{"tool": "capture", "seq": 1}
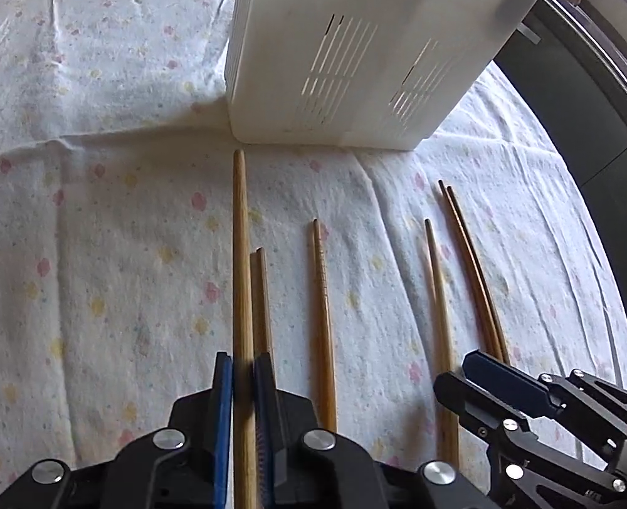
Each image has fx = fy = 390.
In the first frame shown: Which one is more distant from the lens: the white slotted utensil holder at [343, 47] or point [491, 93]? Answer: point [491, 93]
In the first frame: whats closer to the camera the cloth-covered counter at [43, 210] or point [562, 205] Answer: the cloth-covered counter at [43, 210]
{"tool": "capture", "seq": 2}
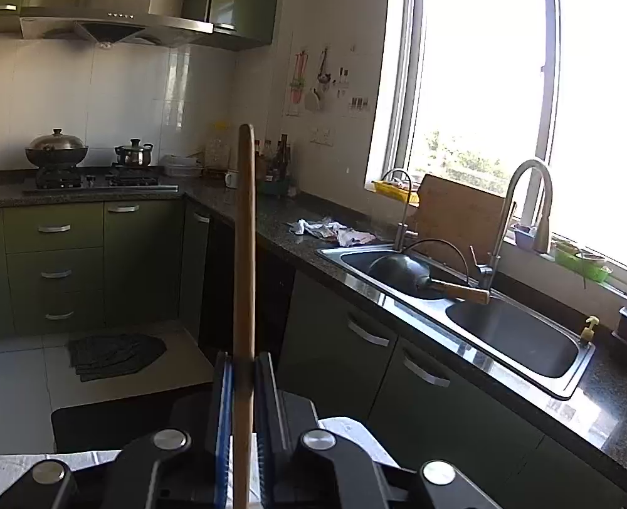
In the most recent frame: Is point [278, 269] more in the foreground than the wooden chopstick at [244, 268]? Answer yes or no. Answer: no
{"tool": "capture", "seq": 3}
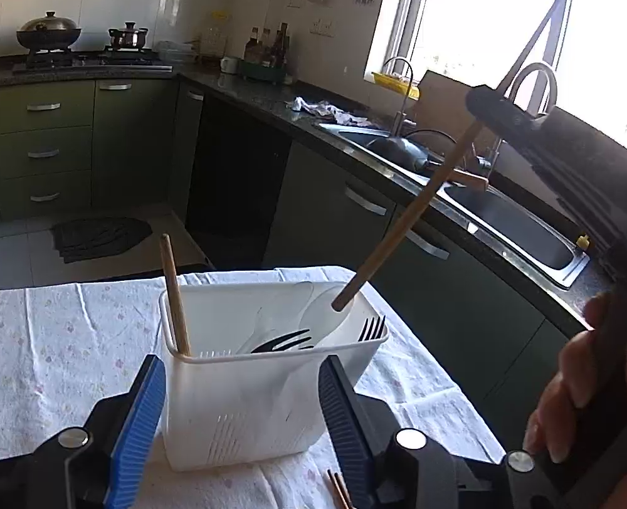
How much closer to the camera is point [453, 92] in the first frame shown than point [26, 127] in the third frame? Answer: 1033 mm
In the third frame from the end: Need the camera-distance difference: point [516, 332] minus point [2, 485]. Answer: 128 mm
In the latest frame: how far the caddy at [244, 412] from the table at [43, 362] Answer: 232 mm
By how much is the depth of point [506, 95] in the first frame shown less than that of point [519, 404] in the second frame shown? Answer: 233 mm
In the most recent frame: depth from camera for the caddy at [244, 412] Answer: 239 mm
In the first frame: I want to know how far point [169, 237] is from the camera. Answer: 179 mm
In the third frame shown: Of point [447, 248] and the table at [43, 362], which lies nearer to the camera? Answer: the table at [43, 362]
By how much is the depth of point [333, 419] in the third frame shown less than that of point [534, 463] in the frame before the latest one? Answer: 473 mm
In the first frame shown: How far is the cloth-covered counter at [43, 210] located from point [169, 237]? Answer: 70 mm
